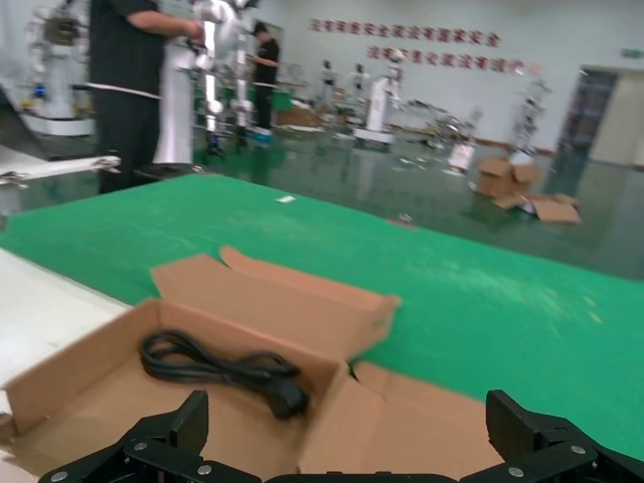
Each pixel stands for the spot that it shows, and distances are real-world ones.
pixel (230, 19) to pixel (406, 452) straight line: 253 cm.
pixel (374, 340) depth from viewpoint: 42 cm.
distance from camera to pixel (230, 19): 228 cm.
